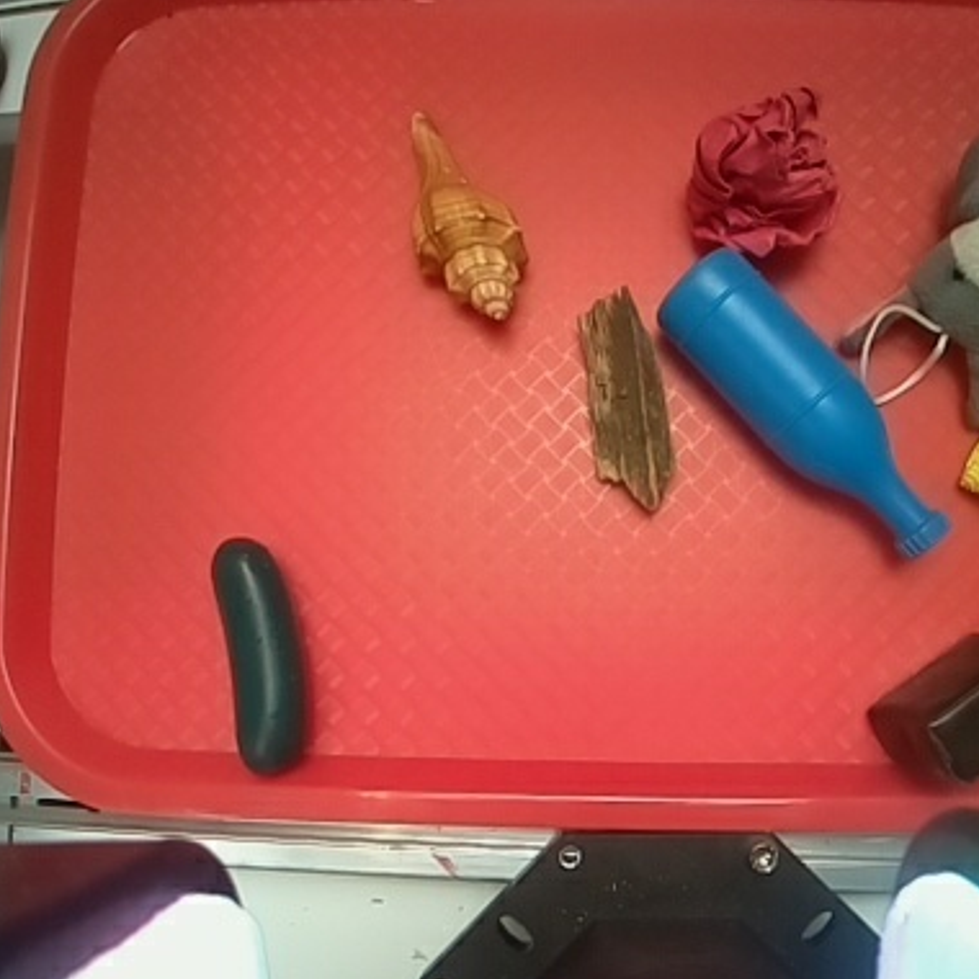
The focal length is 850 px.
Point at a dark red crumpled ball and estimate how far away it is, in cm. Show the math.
Pixel: (763, 171)
Edges: (686, 197), (828, 162)
Size in the image = sqrt((828 - 686)^2 + (197 - 162)^2) = 146 px
Real size ≈ 4.5 cm
Depth = focal length * real size / size in the image = 850 * 4.5 / 146 = 26.2 cm
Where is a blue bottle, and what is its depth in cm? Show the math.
Pixel: (799, 403)
Edges: (684, 275), (936, 544)
Size in the image = sqrt((936 - 684)^2 + (544 - 275)^2) = 369 px
Real size ≈ 11.2 cm
Depth = focal length * real size / size in the image = 850 * 11.2 / 369 = 25.8 cm
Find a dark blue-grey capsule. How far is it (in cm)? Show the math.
Pixel: (258, 653)
Edges: (247, 539), (281, 769)
Size in the image = sqrt((281 - 247)^2 + (769 - 539)^2) = 232 px
Real size ≈ 7.3 cm
Depth = focal length * real size / size in the image = 850 * 7.3 / 232 = 26.7 cm
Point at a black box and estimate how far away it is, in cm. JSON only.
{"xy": [975, 702], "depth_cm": 23.2}
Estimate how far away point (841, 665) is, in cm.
28.0
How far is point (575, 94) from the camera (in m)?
0.294
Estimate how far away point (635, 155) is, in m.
0.292
